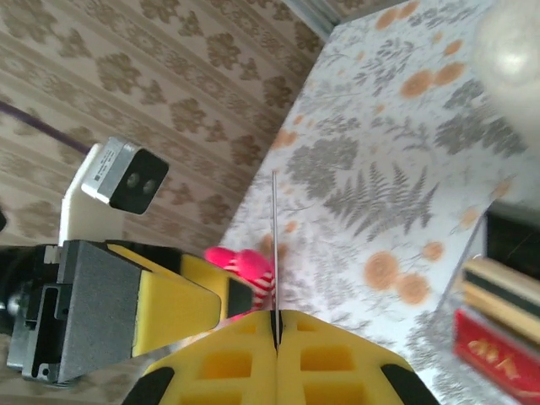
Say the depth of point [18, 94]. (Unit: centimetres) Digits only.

50.0

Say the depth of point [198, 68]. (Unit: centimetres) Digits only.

61.4

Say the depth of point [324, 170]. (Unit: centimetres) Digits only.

48.4

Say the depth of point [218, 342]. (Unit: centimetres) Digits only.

7.2

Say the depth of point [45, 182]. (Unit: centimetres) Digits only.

54.3

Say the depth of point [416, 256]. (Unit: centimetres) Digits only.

31.5

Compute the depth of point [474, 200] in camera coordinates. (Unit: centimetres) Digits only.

29.3

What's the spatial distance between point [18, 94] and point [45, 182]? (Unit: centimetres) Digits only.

14.0

